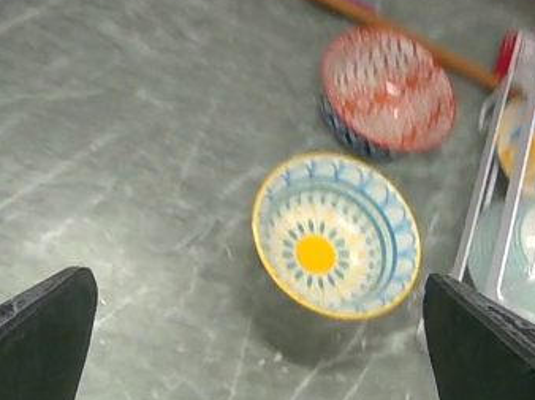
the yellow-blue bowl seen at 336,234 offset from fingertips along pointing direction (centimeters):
20.9
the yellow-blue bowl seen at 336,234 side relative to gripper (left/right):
right
